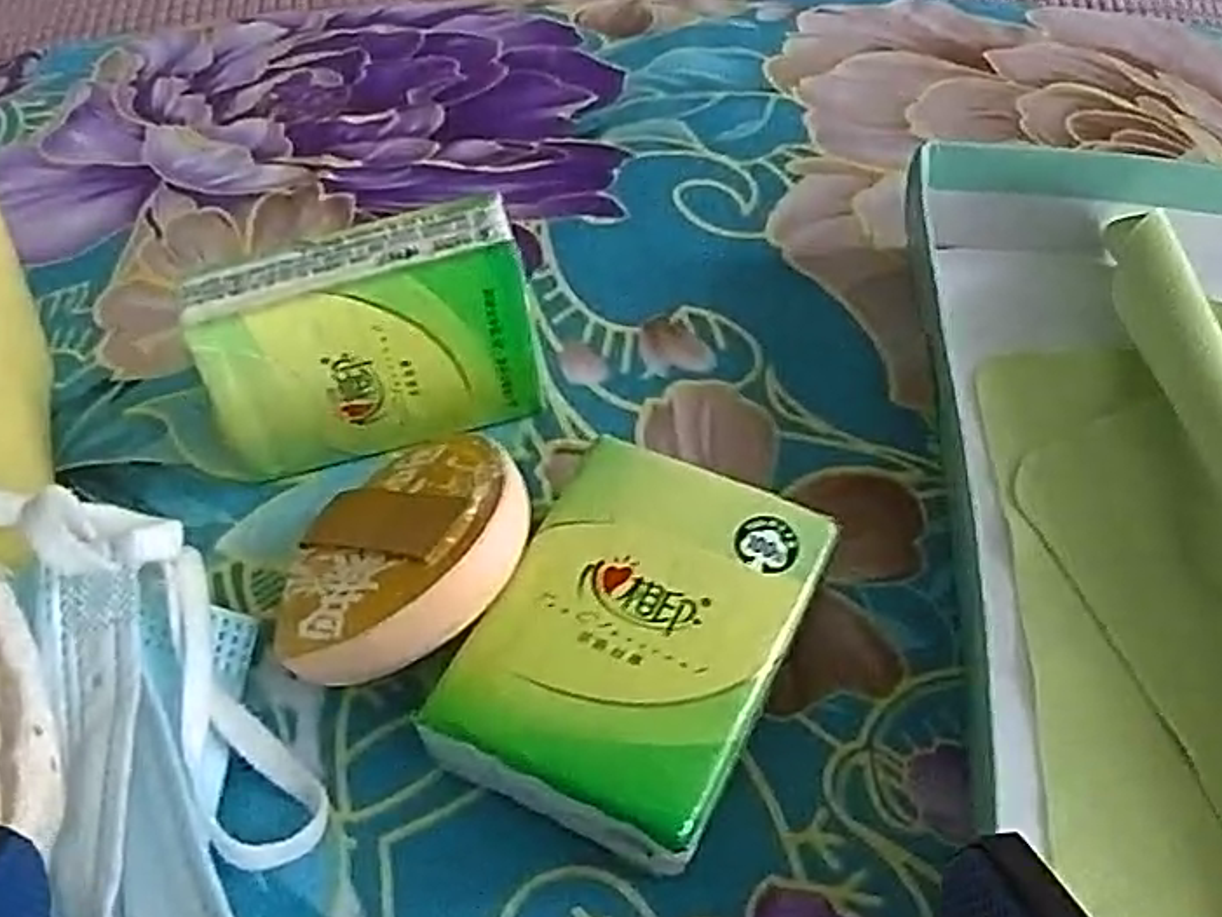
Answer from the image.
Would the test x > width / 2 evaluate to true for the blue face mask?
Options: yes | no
no
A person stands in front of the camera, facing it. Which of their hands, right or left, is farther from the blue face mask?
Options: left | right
left
